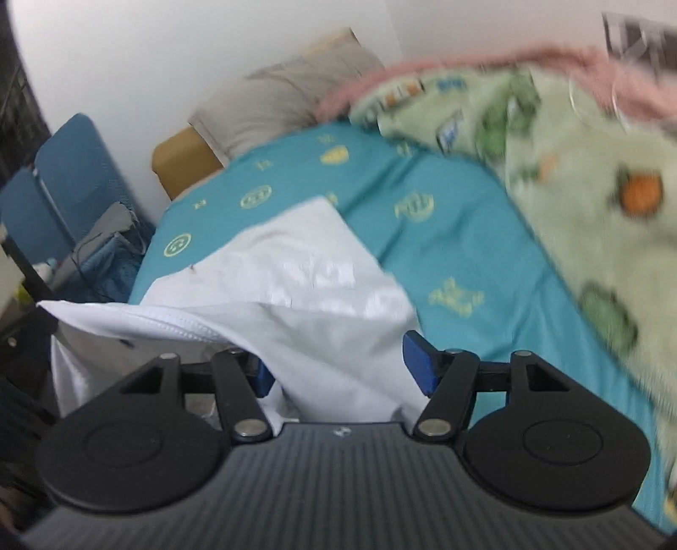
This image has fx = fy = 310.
- Camera distance of the spot at pixel (474, 457)?
- 4.7 centimetres
- What's the depth to the spot at pixel (541, 64)?
- 38.8 centimetres
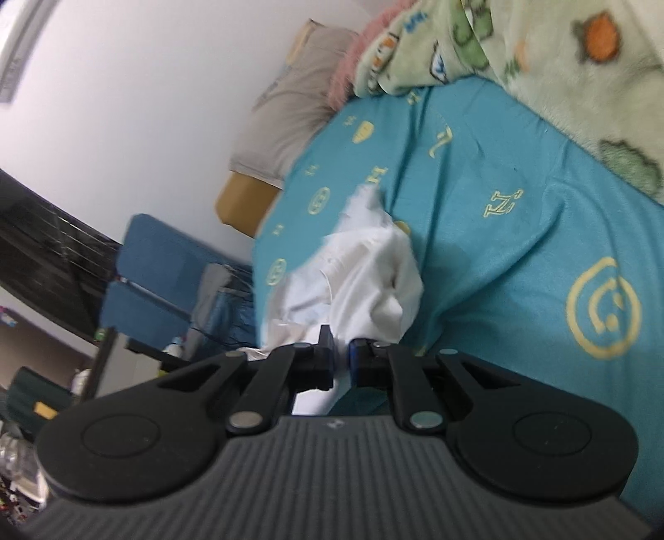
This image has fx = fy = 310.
- Camera distance of the spot at pixel (226, 128)?
- 115.2 centimetres
- What's the depth to the spot at pixel (267, 119)?
- 100.4 centimetres
